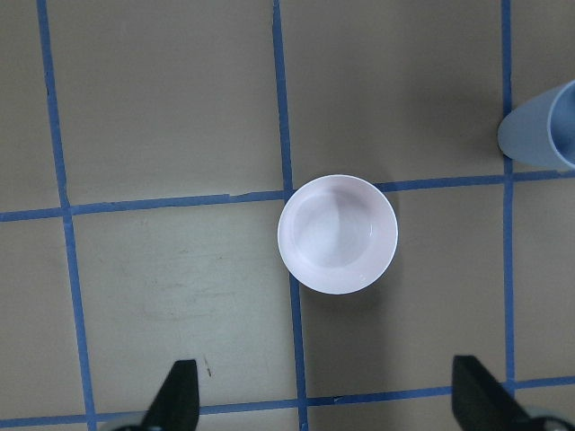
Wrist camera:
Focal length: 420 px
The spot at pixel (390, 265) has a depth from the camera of 46.2 centimetres.
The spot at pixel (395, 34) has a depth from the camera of 42.2 centimetres.
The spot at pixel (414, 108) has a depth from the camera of 43.5 centimetres.
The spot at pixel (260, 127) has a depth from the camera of 43.5 centimetres.
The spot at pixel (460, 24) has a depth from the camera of 42.1 centimetres.
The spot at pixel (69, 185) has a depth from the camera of 44.1 centimetres.
